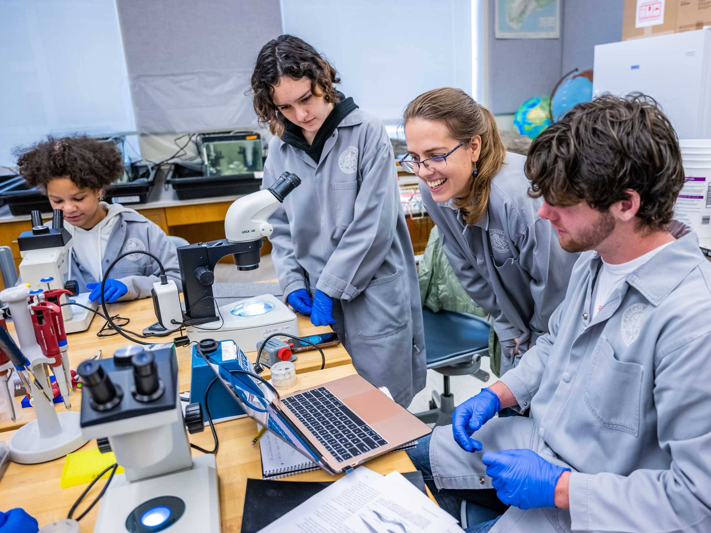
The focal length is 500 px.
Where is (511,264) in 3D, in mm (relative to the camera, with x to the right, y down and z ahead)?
(455, -6, 1476)

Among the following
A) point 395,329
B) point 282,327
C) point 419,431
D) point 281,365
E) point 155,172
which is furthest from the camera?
point 155,172

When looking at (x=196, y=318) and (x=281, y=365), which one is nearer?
(x=281, y=365)

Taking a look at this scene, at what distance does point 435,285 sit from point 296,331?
3.15 feet

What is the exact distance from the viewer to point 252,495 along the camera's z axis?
2.76ft

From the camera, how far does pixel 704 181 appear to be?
1.92 meters

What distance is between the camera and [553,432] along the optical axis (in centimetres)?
100

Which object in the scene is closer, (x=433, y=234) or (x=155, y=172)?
(x=433, y=234)

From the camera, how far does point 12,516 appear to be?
0.72m

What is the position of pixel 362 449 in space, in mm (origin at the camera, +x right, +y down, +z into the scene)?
(13, 325, 896)

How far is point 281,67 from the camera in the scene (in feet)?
4.99

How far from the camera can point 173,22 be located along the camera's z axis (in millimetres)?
3336

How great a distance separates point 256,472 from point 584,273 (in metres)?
0.78

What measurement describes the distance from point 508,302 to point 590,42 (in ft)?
10.4

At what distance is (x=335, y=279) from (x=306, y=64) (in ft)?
2.19

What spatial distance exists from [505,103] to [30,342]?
3.97m

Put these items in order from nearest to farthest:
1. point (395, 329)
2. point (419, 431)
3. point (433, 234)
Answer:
point (419, 431) < point (395, 329) < point (433, 234)

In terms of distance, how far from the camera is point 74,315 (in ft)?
5.11

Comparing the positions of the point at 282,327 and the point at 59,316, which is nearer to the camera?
the point at 59,316

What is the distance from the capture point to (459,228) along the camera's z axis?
1.59 meters

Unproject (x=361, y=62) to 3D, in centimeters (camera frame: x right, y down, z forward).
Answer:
(5, -154, 381)

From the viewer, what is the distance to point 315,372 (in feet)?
4.04

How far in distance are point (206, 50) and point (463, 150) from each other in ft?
8.81
